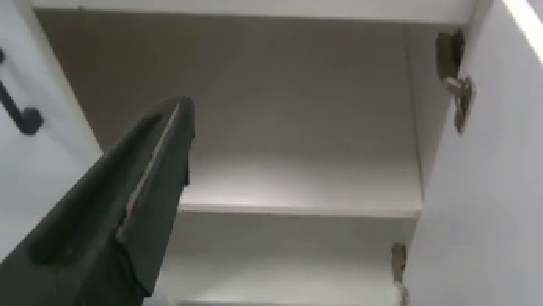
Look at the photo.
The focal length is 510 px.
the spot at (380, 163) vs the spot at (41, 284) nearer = spot at (41, 284)
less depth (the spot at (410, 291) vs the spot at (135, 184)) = spot at (135, 184)
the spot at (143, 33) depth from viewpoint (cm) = 87.0
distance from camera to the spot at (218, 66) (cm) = 81.0
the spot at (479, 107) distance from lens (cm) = 40.6
